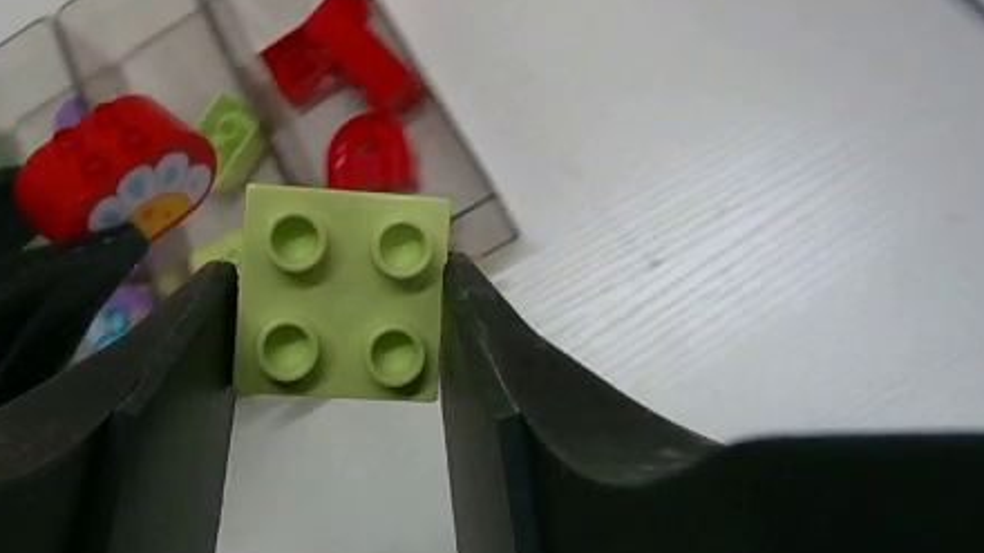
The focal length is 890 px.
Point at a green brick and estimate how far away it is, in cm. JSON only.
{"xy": [338, 267], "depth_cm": 13.8}
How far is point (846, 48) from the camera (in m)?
0.405
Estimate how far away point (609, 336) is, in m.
0.395
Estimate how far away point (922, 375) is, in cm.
35.3
